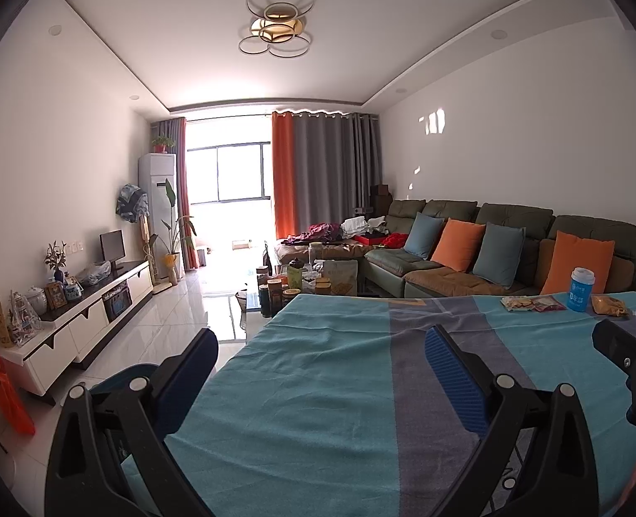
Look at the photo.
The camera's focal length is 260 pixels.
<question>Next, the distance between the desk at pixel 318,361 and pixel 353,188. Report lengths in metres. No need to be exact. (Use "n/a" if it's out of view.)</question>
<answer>3.7</answer>
